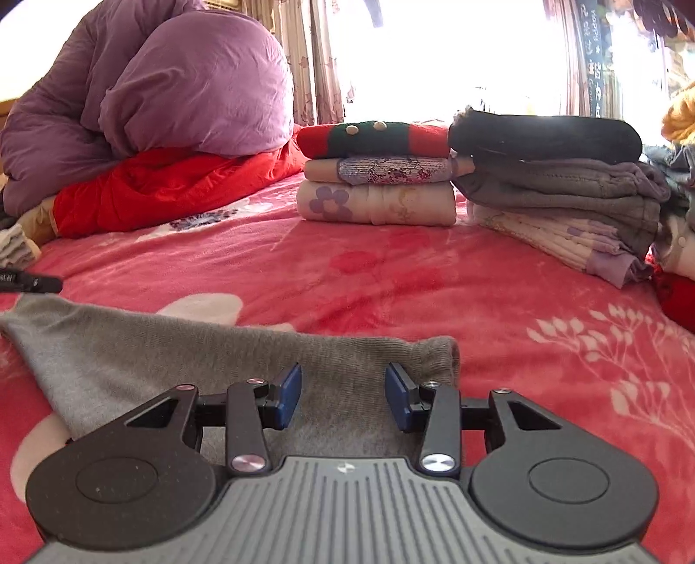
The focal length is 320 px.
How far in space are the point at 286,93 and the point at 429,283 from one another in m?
0.64

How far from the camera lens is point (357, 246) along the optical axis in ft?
1.07

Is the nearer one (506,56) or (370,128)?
(370,128)

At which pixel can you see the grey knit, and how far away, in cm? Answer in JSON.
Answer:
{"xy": [183, 365], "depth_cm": 18.7}

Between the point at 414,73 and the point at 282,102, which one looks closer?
the point at 282,102

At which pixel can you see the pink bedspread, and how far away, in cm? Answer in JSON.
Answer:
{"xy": [435, 295], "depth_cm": 24.1}

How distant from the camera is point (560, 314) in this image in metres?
0.21

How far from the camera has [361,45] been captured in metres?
2.11

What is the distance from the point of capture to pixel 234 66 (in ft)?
1.57

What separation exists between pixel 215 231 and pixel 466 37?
320.2 cm

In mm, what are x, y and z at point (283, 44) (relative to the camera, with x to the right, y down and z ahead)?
(-375, -1560, 1562)

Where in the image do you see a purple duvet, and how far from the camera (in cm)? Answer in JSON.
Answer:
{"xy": [174, 87], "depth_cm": 42.4}

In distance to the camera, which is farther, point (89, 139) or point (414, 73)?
point (414, 73)

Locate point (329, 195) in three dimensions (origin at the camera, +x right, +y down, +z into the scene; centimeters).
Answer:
(-1.7, -12.0, 38.4)

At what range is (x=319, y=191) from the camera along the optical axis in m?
0.39

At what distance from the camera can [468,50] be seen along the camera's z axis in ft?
7.39

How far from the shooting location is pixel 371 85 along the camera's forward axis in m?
2.60

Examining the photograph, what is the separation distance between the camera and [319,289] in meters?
0.26

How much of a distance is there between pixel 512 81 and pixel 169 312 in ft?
11.13

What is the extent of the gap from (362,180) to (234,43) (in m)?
0.43
